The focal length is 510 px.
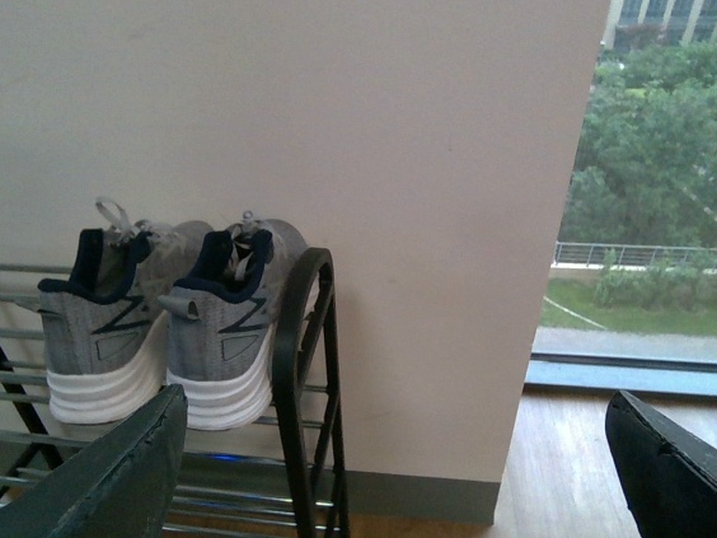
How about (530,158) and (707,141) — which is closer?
(530,158)

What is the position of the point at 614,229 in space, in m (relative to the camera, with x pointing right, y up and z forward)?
(0.508, 0.078, 1.005)

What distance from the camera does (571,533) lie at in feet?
2.781

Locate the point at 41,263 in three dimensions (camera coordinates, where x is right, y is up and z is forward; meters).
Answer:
(-0.388, 0.006, 0.614)

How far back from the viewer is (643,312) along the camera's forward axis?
3.667ft

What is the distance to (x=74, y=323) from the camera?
36.6 cm

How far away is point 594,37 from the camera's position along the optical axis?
1.457 feet

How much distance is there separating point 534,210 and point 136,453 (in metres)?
0.506

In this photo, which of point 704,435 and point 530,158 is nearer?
point 530,158

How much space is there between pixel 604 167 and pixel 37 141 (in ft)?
2.898

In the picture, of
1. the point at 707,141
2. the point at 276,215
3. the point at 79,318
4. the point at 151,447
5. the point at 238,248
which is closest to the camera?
the point at 151,447

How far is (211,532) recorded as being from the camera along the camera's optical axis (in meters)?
0.829

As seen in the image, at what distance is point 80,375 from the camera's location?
0.370 meters

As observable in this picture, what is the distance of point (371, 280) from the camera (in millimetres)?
578

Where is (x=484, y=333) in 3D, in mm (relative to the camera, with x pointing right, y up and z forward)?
(151, -78, 603)

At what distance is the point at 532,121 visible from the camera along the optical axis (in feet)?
1.587

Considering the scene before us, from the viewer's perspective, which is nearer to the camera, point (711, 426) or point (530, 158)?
point (530, 158)

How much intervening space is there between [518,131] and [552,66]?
0.062m

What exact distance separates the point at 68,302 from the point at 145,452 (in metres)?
0.335

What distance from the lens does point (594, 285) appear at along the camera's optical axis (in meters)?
1.091

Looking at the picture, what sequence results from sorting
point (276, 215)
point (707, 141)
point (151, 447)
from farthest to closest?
point (707, 141)
point (276, 215)
point (151, 447)

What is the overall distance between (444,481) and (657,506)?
754 mm

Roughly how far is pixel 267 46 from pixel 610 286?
0.911 metres
